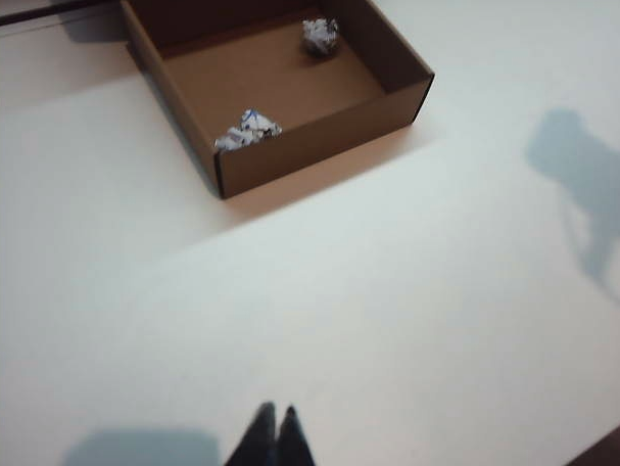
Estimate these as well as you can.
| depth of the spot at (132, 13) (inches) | 15.8 |
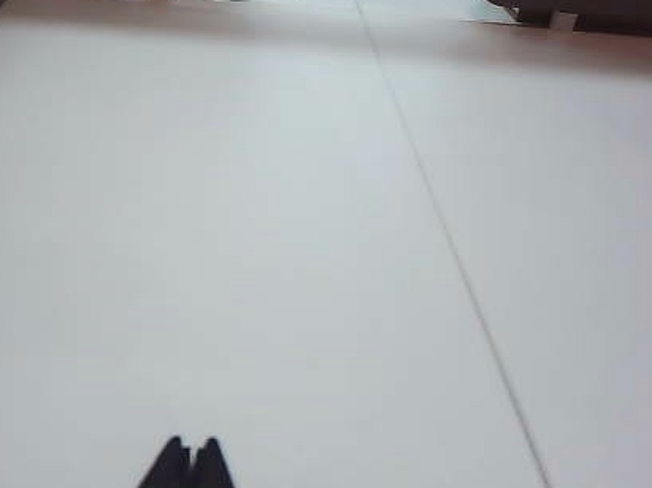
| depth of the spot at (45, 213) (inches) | 14.5 |
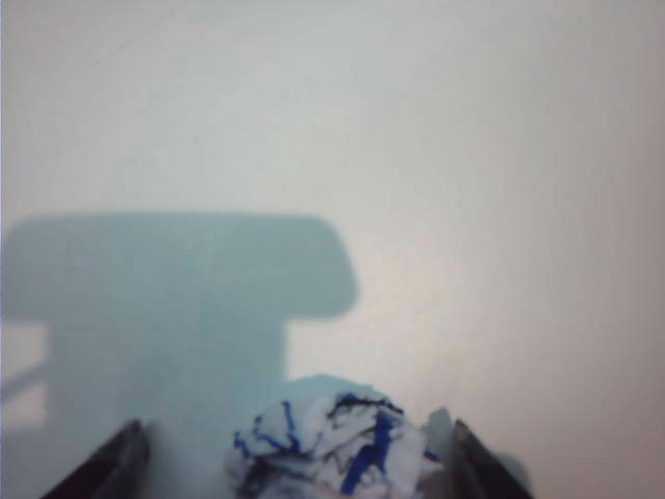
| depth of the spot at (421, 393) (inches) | 4.5 |
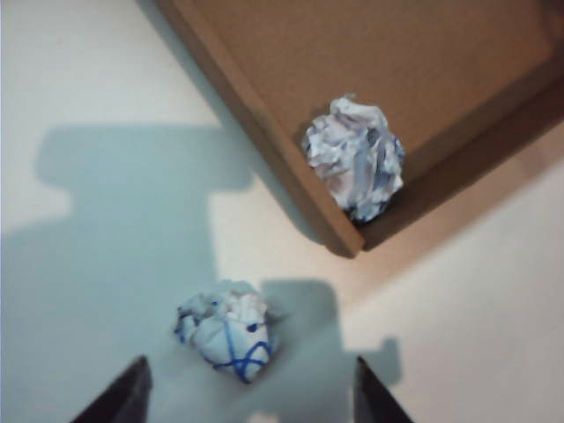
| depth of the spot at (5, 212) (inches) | 6.5 |
